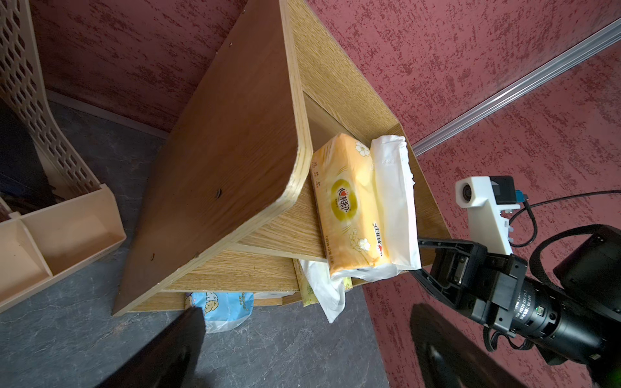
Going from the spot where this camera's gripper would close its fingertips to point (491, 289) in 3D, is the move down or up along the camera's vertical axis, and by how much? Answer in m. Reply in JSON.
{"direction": "down", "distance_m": 0.030}

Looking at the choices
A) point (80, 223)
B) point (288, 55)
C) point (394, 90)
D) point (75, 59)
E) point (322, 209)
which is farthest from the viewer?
point (394, 90)

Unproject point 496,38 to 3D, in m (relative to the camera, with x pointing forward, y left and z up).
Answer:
(0.499, -0.433, 0.333)

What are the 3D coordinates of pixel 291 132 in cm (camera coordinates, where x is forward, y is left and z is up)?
(11.5, 0.9, 3.0)

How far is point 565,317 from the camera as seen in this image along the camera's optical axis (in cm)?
20.2

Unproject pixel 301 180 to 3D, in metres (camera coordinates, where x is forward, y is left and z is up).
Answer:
(0.109, 0.003, 0.006)

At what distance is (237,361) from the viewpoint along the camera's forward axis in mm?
413

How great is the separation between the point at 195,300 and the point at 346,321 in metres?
0.494

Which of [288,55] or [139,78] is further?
[139,78]

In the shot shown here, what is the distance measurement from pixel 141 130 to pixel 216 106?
1.218 ft

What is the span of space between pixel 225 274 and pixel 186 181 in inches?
5.12

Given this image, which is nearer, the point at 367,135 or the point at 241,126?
the point at 241,126

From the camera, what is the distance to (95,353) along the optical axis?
11.48 inches

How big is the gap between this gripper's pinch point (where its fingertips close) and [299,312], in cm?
52.8

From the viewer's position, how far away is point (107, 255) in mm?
341

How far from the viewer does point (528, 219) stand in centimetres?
60.9

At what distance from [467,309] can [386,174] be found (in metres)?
0.137

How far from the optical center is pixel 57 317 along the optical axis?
28.2 centimetres

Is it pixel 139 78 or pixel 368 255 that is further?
pixel 139 78

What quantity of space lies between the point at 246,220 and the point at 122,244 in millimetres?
368

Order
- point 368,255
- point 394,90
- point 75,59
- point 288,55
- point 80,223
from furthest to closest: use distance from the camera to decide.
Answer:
point 394,90
point 75,59
point 80,223
point 368,255
point 288,55

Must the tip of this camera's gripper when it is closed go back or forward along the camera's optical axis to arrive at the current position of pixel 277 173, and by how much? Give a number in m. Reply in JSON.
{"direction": "forward", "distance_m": 0.018}

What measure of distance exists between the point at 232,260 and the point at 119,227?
0.185 m

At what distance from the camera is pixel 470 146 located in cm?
73.1

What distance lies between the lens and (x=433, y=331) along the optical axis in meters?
0.078

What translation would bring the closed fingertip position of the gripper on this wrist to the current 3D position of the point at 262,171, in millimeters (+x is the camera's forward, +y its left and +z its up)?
(30, 26, 62)

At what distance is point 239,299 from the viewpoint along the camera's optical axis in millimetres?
408
